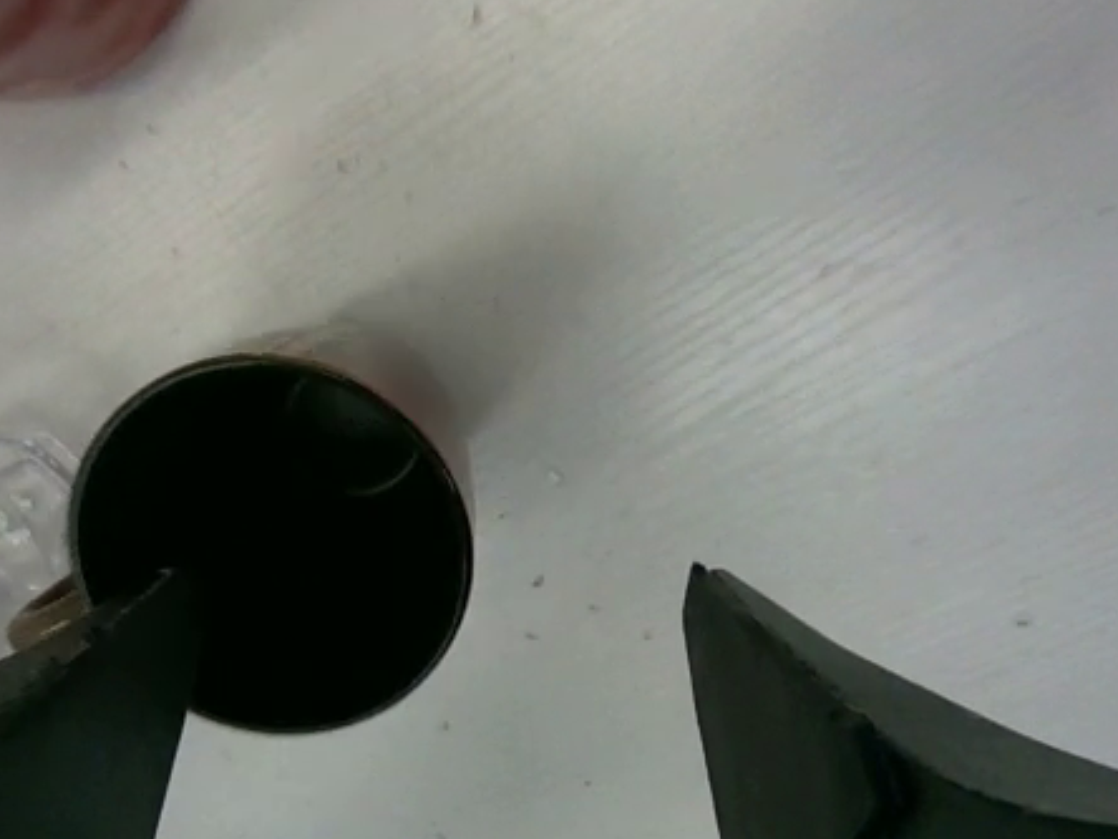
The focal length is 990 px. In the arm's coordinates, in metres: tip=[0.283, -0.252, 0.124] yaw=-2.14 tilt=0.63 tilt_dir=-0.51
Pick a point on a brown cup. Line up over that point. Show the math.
Brown cup: pixel (290, 469)
Spot straight below the gripper: (441, 601)
Gap right in the image ≈ -0.043 m
Gap up in the image ≈ 0.003 m
Image right, in the arm's axes = (cos(yaw), sin(yaw)) = (cos(-2.14), sin(-2.14)) = (-0.539, -0.842)
Image up, in the arm's axes = (-sin(yaw), cos(yaw)) = (0.842, -0.539)
Move = gap right × image right + gap up × image up = -0.043 × (-0.539, -0.842) + 0.003 × (0.842, -0.539) = (0.026, 0.035) m
New position = tip + move = (0.283, -0.252) + (0.026, 0.035) = (0.309, -0.217) m
Length of the move = √(0.026² + 0.035²) = 0.044 m
Lined up to begin with (within 0.02 m)? 0.044 ≥ 0.02, so no
